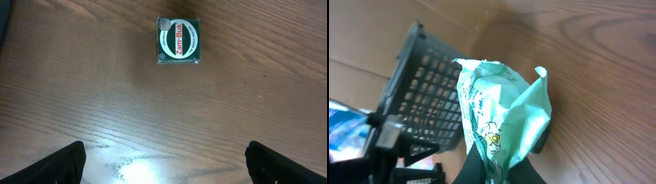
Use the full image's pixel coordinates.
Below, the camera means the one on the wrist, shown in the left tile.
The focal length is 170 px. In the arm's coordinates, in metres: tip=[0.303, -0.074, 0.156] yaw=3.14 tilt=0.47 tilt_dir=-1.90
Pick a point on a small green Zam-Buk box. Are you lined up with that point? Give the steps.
Small green Zam-Buk box: at (178, 41)
Where the gripper would land: (146, 112)
Gap right in the picture ≈ 0.043 m
Gap up in the picture ≈ 0.105 m
Picture right, in the arm's axes = (cos(yaw), sin(yaw)) = (cos(3.14), sin(3.14)) = (-1.000, 0.002)
Picture up, in the arm's axes = (-sin(yaw), cos(yaw)) = (-0.002, -1.000)
Move = gap right × picture right + gap up × picture up = 0.043 × (-1.000, 0.002) + 0.105 × (-0.002, -1.000) = (-0.043, -0.105) m
Target = tip + move = (0.303, -0.074) + (-0.043, -0.105) = (0.260, -0.179) m
Distance to move = √((-0.043)² + (-0.105)²) = 0.113 m
Lined up (within 0.02 m)? 0.113 ≥ 0.02, so no
